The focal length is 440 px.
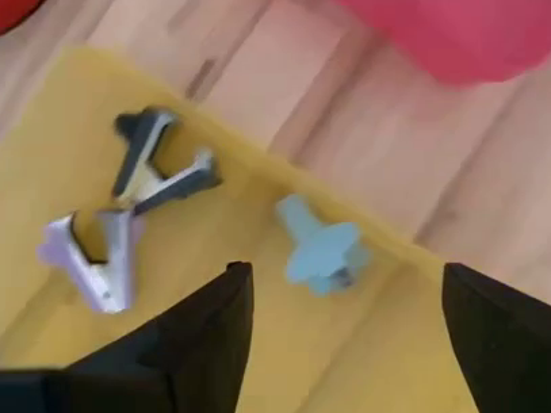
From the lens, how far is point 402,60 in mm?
220

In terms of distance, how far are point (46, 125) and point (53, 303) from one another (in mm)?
92

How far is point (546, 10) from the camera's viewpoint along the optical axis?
0.168 m

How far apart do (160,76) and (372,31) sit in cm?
11.1

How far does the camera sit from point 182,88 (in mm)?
229

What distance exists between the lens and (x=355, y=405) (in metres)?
0.225

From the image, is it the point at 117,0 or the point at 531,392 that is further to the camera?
the point at 117,0

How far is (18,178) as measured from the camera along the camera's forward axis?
0.768ft

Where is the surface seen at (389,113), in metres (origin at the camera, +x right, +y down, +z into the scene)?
(0.058, -0.048, 0.220)

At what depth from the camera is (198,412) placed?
0.229ft

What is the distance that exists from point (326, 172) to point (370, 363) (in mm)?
102

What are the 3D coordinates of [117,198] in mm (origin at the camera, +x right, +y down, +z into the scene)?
(-77, -4, 222)

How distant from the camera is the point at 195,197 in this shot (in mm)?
229

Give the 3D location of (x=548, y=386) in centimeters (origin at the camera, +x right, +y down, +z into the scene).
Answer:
(4.2, 2.8, 6.3)

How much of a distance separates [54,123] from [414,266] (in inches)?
7.80

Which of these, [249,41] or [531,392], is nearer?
[531,392]

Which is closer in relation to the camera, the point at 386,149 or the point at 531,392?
the point at 531,392

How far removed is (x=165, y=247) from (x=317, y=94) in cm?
11.0

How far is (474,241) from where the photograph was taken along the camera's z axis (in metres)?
0.220

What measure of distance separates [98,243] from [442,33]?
0.626 ft

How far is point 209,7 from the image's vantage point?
0.230 m
